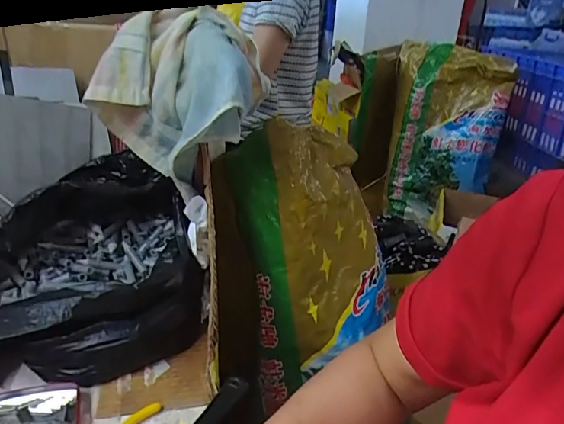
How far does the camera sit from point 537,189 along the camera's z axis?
229mm

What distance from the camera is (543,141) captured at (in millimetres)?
1585

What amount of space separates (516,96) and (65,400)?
1.816 metres

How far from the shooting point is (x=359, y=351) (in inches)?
14.88

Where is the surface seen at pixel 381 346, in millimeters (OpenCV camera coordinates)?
(83, 112, 371)

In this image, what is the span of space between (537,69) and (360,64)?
0.720 m

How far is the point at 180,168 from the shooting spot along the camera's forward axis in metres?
0.523

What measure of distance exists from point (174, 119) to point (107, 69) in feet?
0.289

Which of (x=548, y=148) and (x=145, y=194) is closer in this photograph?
(x=145, y=194)

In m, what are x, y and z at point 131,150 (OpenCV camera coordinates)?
(-0.194, -0.079, 0.577)

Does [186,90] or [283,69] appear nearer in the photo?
[186,90]

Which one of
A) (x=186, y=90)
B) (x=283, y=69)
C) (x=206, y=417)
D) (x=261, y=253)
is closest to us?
(x=206, y=417)

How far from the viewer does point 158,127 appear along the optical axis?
540 millimetres

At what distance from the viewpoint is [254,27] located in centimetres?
106.0

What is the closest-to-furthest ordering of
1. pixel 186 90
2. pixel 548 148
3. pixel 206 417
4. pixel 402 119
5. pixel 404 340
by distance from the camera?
pixel 404 340, pixel 206 417, pixel 186 90, pixel 548 148, pixel 402 119

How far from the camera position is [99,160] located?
0.578 m

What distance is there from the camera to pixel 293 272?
2.010ft

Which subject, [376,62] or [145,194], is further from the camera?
[376,62]

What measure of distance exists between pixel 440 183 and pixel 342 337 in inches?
48.38

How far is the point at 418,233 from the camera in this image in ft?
3.943

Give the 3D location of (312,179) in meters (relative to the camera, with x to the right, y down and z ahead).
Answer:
(0.040, -0.043, 0.598)

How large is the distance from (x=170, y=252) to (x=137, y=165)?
0.150 meters

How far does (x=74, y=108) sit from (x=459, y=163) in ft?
4.887
